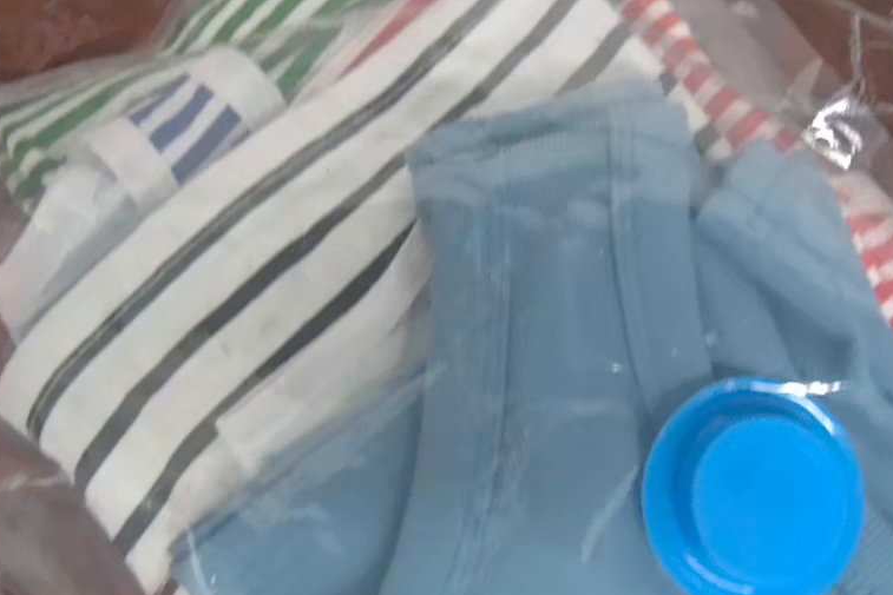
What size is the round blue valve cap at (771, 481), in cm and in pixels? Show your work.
Actual size ≈ 5.1 cm
Edges: (674, 579), (833, 420)
Size in pixels = sqrt((833 - 674)^2 + (579 - 420)^2) = 225 px
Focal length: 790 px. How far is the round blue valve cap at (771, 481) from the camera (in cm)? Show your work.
Depth = focal length * actual size / size in pixels = 790 * 5.1 / 225 = 17.9 cm
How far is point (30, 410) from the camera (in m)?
0.201
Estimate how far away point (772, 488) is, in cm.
18.1
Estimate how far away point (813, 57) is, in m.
0.270
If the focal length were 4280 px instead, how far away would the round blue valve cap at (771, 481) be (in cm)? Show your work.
Depth = focal length * actual size / size in pixels = 4280 * 5.1 / 225 = 97.0 cm
